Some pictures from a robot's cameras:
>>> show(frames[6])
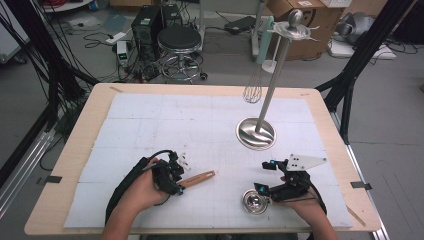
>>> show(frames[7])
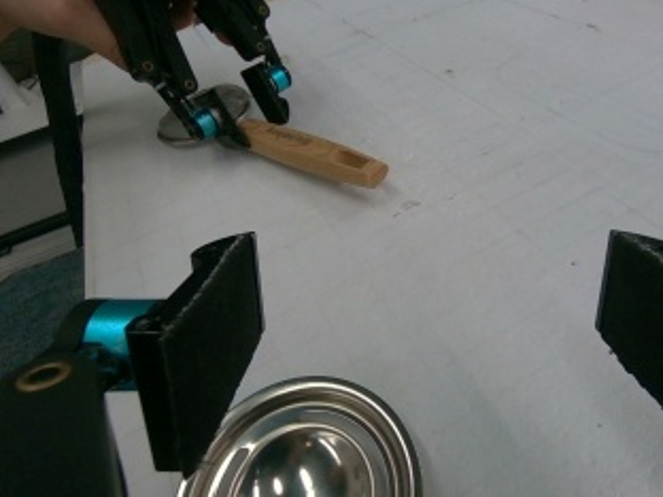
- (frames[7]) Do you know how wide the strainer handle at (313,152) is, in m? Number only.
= 0.022
